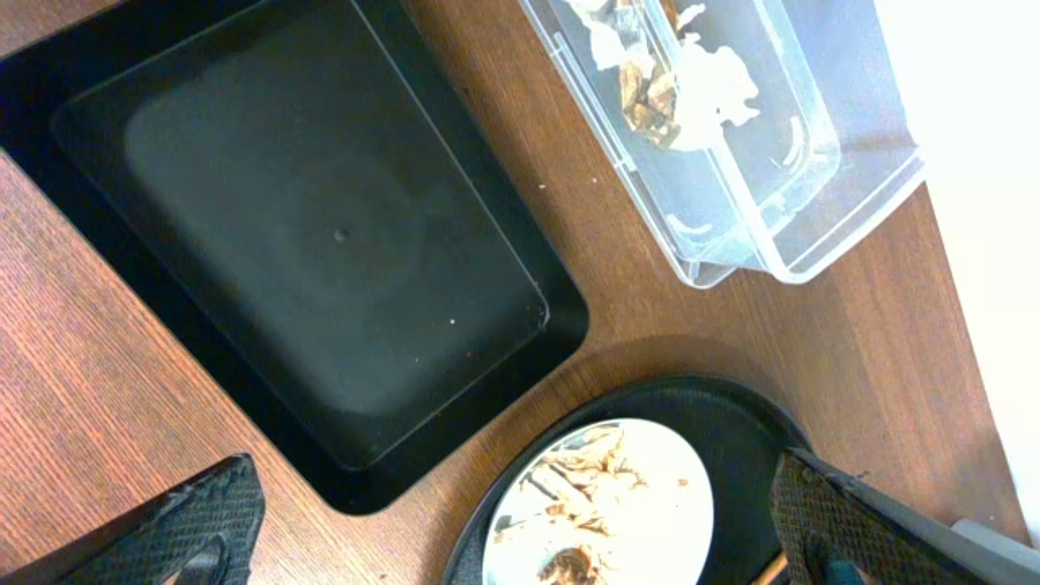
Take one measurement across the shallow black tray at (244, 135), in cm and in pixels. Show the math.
Physical size ≈ 19.0 cm
Edge pixels: (157, 313), (442, 79)
Size in the image = sqrt((442 - 157)^2 + (313 - 79)^2) = 369 px
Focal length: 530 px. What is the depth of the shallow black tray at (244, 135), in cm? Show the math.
Depth = focal length * physical size / size in the image = 530 * 19.0 / 369 = 27.3 cm
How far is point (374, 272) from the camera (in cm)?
31.3
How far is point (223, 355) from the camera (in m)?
0.279
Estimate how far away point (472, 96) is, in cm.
32.7
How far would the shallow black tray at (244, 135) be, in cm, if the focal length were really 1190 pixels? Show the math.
Depth = focal length * physical size / size in the image = 1190 * 19.0 / 369 = 61.3 cm
